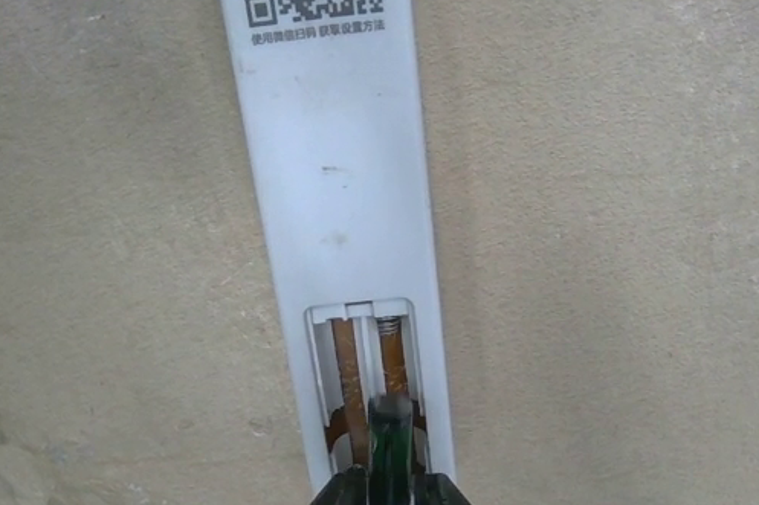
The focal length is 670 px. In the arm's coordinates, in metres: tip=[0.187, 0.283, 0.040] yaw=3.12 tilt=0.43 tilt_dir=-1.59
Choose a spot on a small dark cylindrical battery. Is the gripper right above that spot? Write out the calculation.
Small dark cylindrical battery: at (390, 466)
Spot straight below the gripper: (392, 469)
Gap right in the picture ~ -0.001 m
Gap up in the picture ~ 0.005 m
Picture right, in the arm's axes = (cos(yaw), sin(yaw)) = (cos(3.12), sin(3.12)) = (-1.000, 0.022)
Picture up, in the arm's axes = (-sin(yaw), cos(yaw)) = (-0.022, -1.000)
Move = gap right * picture right + gap up * picture up = -0.001 * (-1.000, 0.022) + 0.005 * (-0.022, -1.000) = (0.001, -0.005) m
New position = tip + move = (0.187, 0.283) + (0.001, -0.005) = (0.188, 0.278) m
Length of the move = sqrt(0.001**2 + (-0.005)**2) = 0.005 m
Lined up (within 0.02 m)? 0.005 < 0.02, so yes
